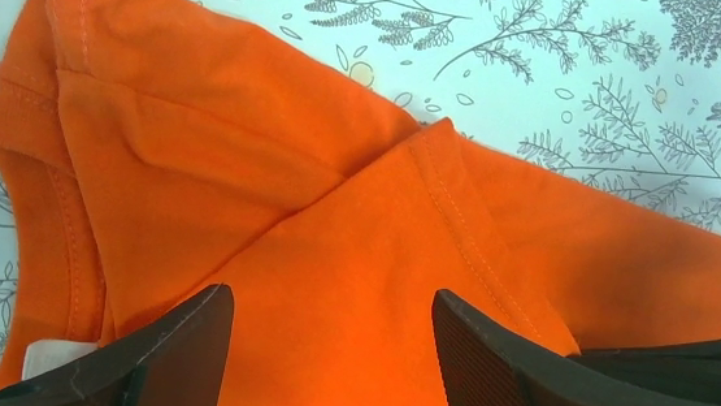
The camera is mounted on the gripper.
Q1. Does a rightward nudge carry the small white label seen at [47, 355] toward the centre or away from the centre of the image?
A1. toward the centre

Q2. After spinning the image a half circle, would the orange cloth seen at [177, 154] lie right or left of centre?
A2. right

